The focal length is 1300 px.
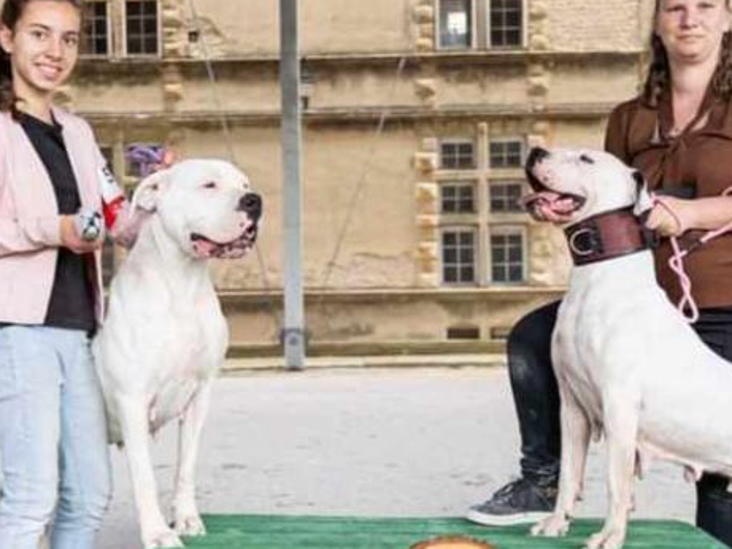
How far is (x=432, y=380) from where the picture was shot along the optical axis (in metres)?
11.7

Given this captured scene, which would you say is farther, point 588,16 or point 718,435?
point 588,16

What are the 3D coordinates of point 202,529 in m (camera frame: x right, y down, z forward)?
(-0.34, 0.54, 2.75)

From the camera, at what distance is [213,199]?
2.57 metres

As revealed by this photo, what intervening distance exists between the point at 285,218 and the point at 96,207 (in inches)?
389

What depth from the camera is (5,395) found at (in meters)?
2.73

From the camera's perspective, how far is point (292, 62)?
40.2 ft

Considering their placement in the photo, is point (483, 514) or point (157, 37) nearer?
point (483, 514)

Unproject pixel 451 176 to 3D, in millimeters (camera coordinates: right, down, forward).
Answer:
(940, -1067, 14272)

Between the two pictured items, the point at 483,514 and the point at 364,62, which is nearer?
the point at 483,514

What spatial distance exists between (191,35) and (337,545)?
12.4 m

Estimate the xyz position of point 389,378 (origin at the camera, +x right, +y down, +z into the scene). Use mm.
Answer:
(218, 945, 11832)

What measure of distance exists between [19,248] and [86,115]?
12.1 m

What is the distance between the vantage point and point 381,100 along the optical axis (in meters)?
14.2

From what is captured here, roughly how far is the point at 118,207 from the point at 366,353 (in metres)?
11.2

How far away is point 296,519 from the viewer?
2.93 m

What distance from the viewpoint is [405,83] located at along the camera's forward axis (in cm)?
1420

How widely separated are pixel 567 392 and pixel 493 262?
1170cm

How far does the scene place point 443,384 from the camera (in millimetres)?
11160

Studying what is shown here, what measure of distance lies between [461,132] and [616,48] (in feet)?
6.23

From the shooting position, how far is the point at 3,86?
2.81 m
